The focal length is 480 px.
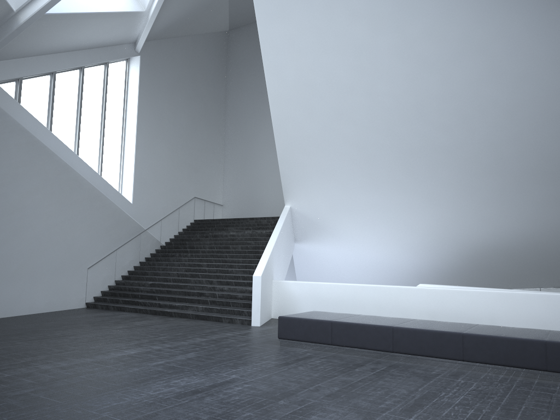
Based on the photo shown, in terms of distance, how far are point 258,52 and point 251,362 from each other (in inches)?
853

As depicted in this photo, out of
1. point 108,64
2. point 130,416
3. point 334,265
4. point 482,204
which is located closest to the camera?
point 130,416

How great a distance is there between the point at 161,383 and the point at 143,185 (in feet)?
45.2

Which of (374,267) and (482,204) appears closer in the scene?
(482,204)

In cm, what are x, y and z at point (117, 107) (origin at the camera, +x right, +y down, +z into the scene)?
(-623, -394, 1864)

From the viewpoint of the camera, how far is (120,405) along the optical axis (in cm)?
535

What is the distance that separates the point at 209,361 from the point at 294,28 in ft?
27.5

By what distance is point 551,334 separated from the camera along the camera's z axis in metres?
7.71

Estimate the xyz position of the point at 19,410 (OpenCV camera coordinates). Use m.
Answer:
(-2.73, 2.11, 5.08)

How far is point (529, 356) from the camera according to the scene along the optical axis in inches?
280

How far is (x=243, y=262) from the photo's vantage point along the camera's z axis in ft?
54.6

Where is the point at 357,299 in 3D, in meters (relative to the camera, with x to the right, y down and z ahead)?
(2.03, 2.33, 12.66)

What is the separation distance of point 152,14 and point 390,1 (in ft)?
28.9

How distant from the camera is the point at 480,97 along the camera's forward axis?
35.4ft

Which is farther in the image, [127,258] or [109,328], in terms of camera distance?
[127,258]

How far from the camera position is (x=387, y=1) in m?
10.4

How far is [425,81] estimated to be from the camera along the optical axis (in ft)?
36.9

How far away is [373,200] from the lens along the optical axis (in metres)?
15.3

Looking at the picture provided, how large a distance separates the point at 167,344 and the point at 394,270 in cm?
1044

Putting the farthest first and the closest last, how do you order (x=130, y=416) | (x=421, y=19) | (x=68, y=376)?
(x=421, y=19), (x=68, y=376), (x=130, y=416)

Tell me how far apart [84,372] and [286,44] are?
366 inches

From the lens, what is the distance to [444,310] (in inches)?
451
